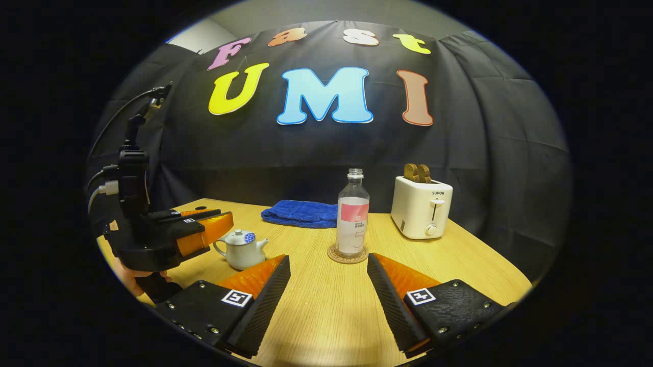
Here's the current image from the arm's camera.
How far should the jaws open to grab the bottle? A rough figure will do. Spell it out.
Two inches.
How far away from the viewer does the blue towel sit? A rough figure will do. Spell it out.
Eighteen inches.
